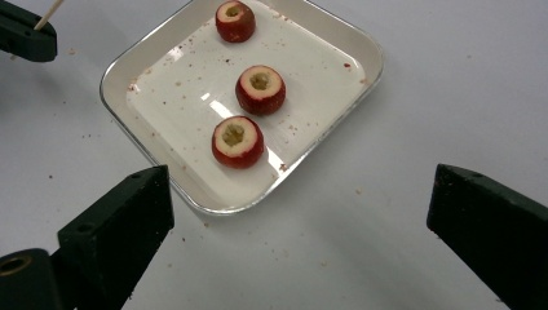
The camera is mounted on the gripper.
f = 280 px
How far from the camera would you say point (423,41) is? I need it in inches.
Approx. 7.7 in.
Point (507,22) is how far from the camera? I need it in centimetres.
Approx. 19.3 cm.
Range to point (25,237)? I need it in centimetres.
Approx. 17.4 cm.
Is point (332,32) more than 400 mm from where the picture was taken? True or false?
False.
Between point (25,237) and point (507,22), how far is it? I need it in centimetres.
Approx. 34.8 cm.
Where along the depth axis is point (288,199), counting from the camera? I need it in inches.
Approx. 6.5 in.
